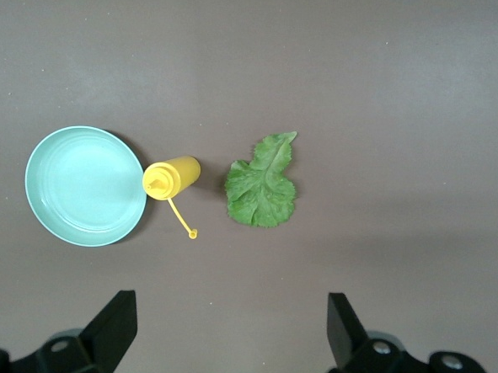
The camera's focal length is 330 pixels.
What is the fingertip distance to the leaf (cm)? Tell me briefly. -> Distance from the claw tips to the leaf is estimated at 37.5 centimetres.
